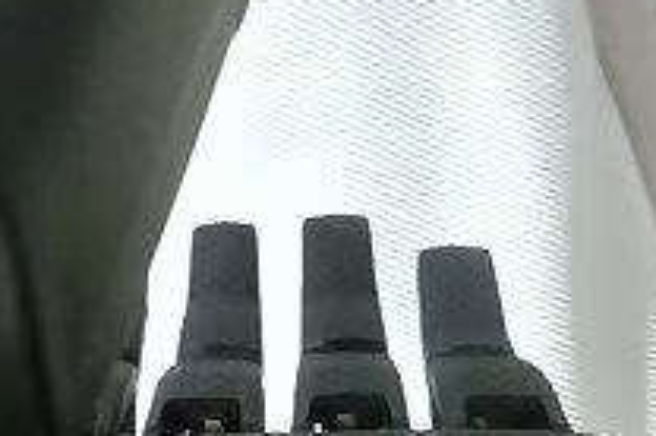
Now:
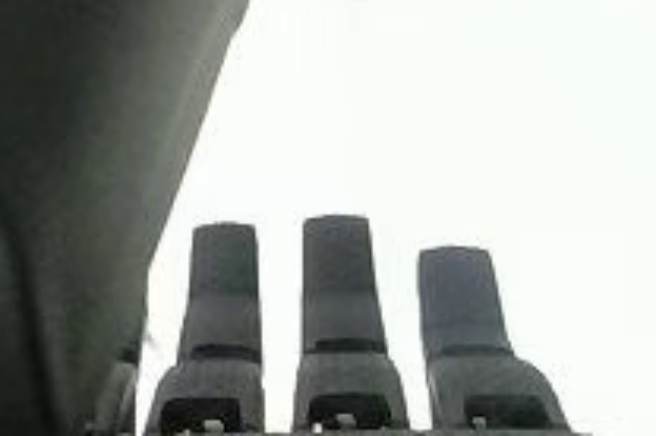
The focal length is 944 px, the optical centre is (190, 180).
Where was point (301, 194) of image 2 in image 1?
out of view
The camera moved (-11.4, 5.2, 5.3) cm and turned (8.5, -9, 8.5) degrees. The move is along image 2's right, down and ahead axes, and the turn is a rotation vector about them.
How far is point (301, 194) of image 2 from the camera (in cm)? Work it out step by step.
Same point in image 1: out of view, so can't triangulate
Depth ~ 42.8 cm
